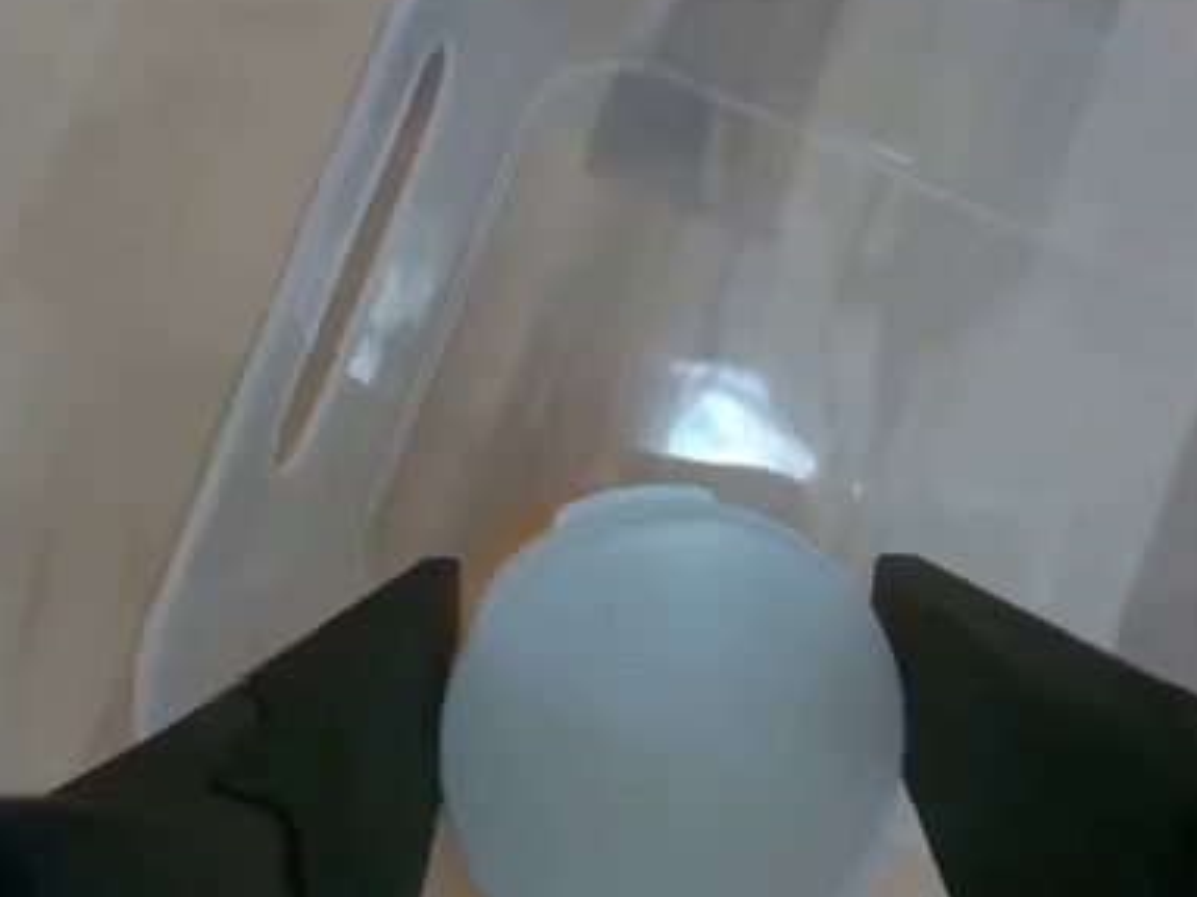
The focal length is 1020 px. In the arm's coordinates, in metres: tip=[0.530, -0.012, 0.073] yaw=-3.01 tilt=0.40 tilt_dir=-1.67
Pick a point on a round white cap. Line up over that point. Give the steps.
Round white cap: at (664, 679)
Where the gripper would land: (668, 592)
Error right in the image ≈ -0.003 m
Error up in the image ≈ -0.006 m
Image right, in the arm's axes = (cos(yaw), sin(yaw)) = (cos(-3.01), sin(-3.01)) = (-0.991, -0.131)
Image up, in the arm's axes = (-sin(yaw), cos(yaw)) = (0.131, -0.991)
Move = error right · image right + error up · image up = -0.003 · (-0.991, -0.131) + (-0.006) · (0.131, -0.991) = (0.002, 0.006) m
Goal = tip + move = (0.530, -0.012) + (0.002, 0.006) = (0.532, -0.006) m
Length of the move = √(0.002² + 0.006²) = 0.006 m
Lined up before the move (within 0.02 m)? 0.006 < 0.02, so yes
